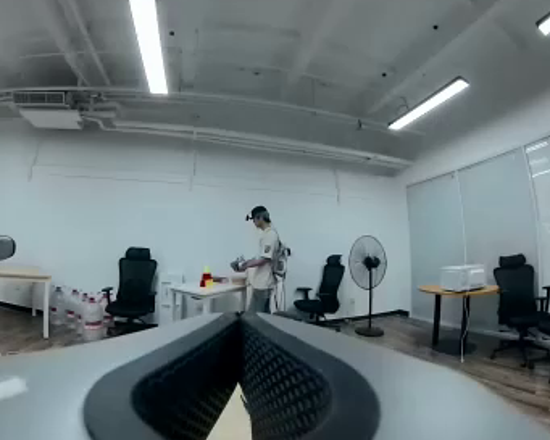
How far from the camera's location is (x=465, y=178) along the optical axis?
339.3 centimetres

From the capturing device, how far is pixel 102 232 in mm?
3093

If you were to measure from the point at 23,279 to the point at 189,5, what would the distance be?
371.6 centimetres

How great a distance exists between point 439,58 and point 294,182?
2884mm

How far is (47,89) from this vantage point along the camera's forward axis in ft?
6.870

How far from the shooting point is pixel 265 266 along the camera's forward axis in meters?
2.841

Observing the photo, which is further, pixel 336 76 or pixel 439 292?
pixel 336 76

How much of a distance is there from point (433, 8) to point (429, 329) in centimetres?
444.6

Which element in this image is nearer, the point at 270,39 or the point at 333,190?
the point at 270,39

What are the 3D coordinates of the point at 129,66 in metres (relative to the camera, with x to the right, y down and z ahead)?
(-2.125, -2.285, 2.822)

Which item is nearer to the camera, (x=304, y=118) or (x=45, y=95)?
(x=45, y=95)

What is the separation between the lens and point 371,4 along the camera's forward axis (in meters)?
2.182

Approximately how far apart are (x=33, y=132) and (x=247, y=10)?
13.417 feet

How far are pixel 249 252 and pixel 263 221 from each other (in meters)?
0.967

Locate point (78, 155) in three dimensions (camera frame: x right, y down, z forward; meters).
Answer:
(-3.168, -1.013, 3.099)

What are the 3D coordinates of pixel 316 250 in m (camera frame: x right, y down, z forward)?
(0.705, 0.515, 4.094)

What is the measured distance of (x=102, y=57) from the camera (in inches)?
99.14

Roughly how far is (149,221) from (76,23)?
2.939 m

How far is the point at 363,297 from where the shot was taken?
4.317 metres

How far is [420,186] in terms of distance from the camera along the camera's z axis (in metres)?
4.285

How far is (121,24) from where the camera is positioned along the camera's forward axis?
6.927 feet
